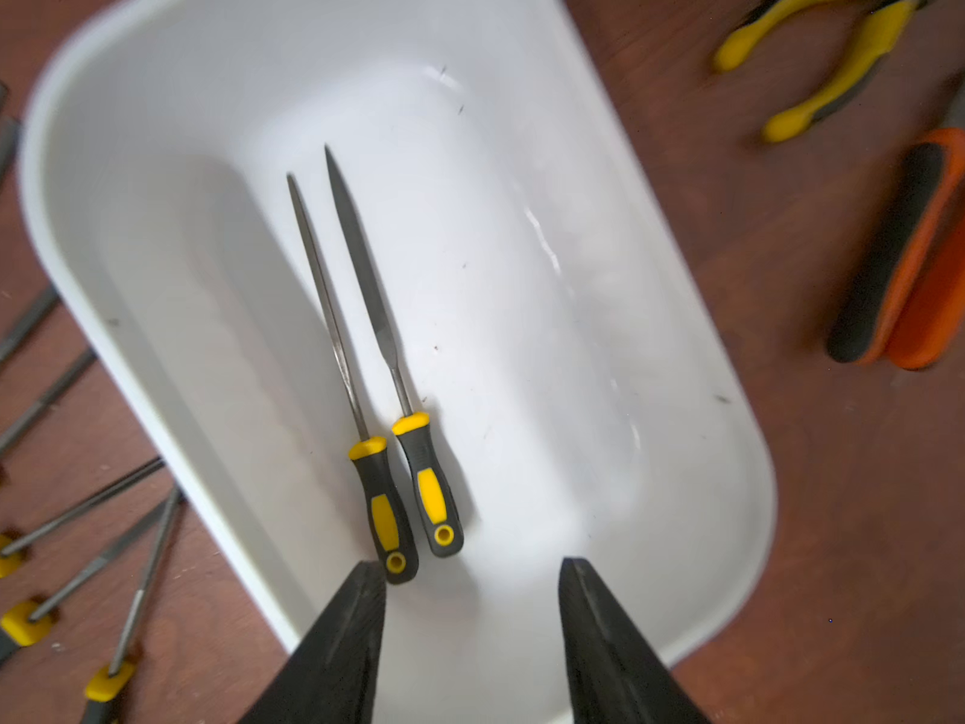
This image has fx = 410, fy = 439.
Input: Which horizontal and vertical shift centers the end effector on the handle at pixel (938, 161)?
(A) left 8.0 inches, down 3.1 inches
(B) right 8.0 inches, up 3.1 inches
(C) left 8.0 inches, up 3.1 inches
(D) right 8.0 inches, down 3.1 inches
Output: B
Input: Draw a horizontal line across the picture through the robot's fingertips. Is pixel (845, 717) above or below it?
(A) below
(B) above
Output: A
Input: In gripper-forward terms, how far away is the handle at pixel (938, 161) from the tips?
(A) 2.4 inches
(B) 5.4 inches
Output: B
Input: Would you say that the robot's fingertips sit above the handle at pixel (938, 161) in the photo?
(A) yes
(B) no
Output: B
